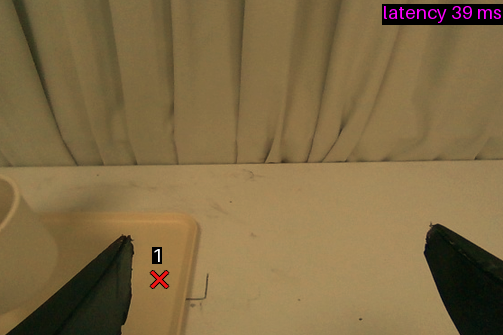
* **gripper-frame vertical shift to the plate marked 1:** Down 25.4 cm
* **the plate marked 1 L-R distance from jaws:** Left 9.4 cm
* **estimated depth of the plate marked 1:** 40.6 cm
